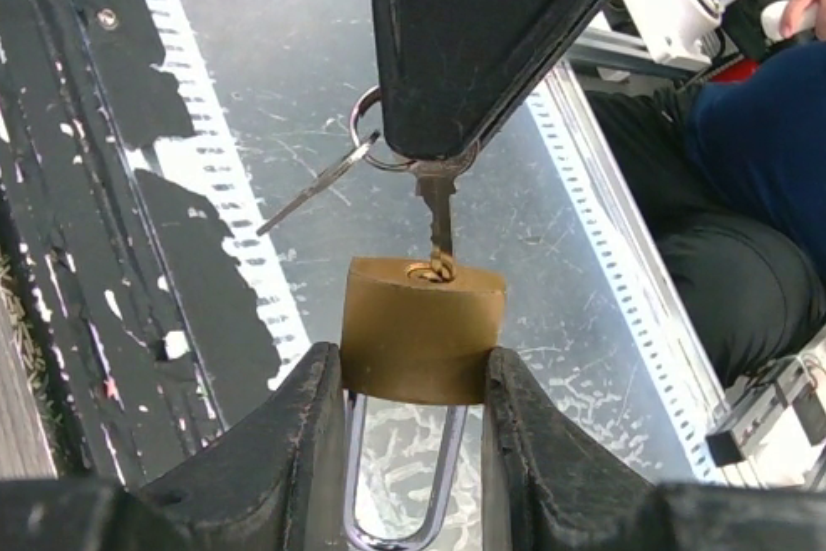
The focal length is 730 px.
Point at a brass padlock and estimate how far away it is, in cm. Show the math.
Location: (419, 325)
Opposite edges: (342, 323), (496, 342)
Size in the image = √((496 - 342)² + (342 - 323)²) = 155 px
Real size ≈ 3.0 cm
Depth = focal length × real size / size in the image = 730 × 3.0 / 155 = 14.1 cm
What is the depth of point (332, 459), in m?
0.118
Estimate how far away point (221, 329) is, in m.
0.352
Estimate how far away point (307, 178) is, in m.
0.432
